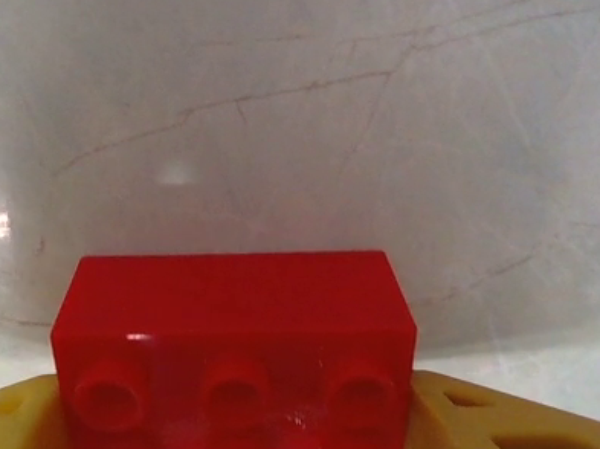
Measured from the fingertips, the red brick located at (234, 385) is 0.017 meters away.
